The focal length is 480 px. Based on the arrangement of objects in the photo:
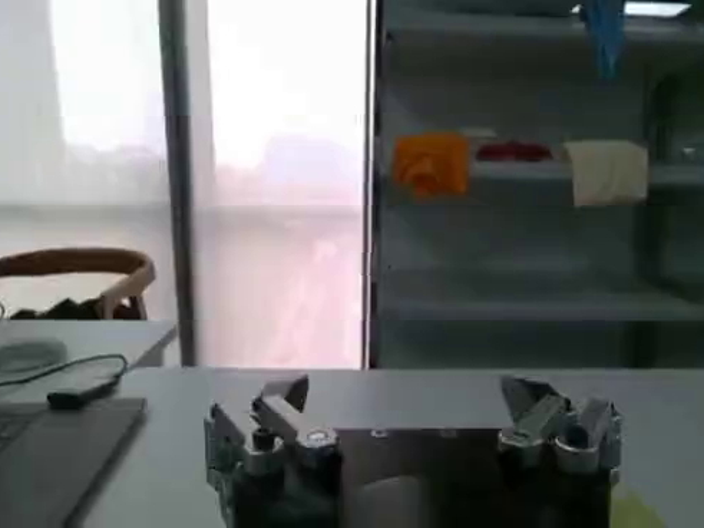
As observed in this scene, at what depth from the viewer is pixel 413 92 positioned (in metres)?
1.488

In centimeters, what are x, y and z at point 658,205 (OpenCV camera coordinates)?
(97.4, -18.4, 144.4)

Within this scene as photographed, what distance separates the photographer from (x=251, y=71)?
168.1 cm

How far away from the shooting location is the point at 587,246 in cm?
153.5

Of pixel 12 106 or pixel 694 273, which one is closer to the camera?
pixel 694 273

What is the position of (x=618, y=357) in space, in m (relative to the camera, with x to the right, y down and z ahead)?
(0.917, 0.323, 1.567)

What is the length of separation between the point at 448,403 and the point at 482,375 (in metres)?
0.106

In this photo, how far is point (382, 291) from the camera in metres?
1.306

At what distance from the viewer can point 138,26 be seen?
1691 mm

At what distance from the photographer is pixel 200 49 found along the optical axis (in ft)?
5.532

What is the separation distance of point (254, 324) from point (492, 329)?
89.3 centimetres

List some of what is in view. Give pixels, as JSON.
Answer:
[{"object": "shirt", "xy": [633, 505]}]

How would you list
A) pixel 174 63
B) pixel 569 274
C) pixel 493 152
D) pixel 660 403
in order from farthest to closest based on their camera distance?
pixel 174 63 → pixel 569 274 → pixel 493 152 → pixel 660 403

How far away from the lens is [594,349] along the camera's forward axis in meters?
1.564

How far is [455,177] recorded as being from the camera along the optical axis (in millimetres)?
1129

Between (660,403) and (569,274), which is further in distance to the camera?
(569,274)

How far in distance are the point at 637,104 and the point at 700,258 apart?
55.0 centimetres

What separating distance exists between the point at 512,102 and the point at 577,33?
36.3 cm
